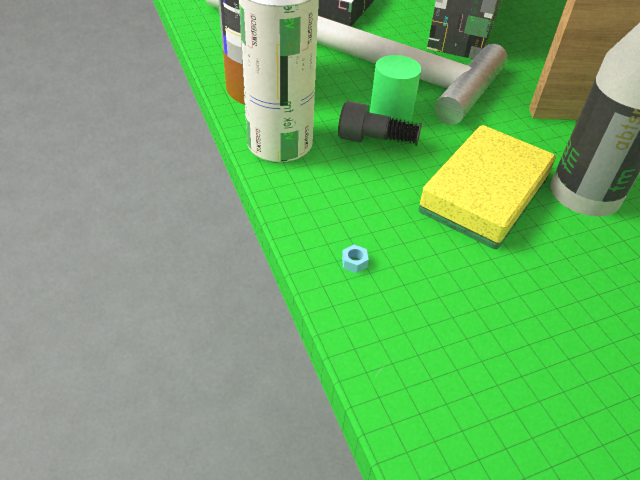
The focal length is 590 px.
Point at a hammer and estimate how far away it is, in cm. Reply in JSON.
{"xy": [432, 65], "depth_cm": 53.9}
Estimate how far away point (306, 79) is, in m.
0.419
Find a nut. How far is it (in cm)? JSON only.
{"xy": [353, 263], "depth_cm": 38.7}
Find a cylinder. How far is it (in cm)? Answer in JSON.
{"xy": [395, 87], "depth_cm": 47.8}
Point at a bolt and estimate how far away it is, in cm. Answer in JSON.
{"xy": [374, 125], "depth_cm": 47.2}
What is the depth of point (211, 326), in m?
1.232
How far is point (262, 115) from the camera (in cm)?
43.3
